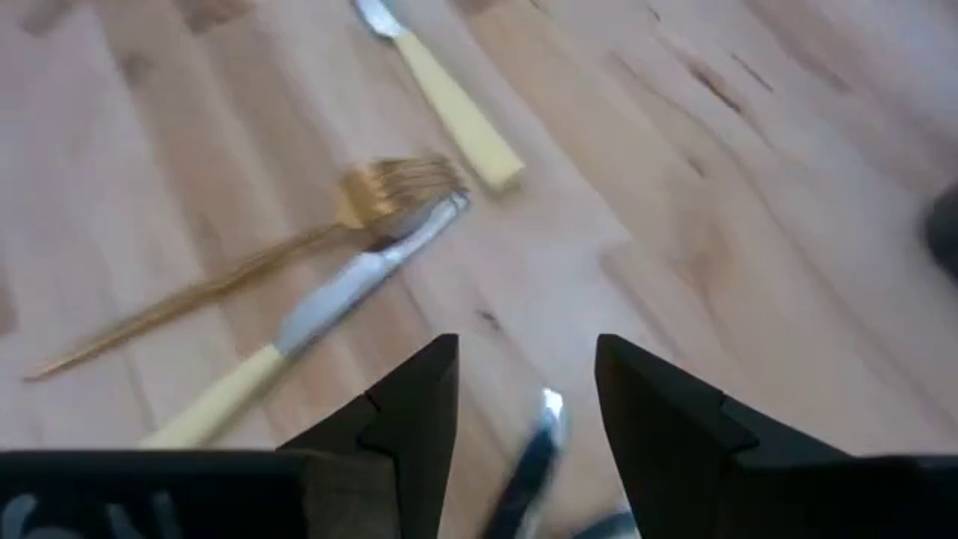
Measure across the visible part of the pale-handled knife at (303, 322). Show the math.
Actual span ≈ 1.7 cm
Endpoints: (293, 310), (318, 338)
Span in the image = √((318 - 293)² + (338 - 310)²) = 38 px
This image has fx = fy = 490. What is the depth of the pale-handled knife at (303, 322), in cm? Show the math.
Depth = focal length · actual span / span in the image = 490 · 1.7 / 38 = 21.9 cm
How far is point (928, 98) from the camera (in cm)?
22.4
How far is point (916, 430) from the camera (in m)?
0.180
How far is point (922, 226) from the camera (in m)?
0.205
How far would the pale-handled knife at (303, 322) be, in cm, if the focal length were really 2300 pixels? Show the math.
Depth = focal length · actual span / span in the image = 2300 · 1.7 / 38 = 102.9 cm
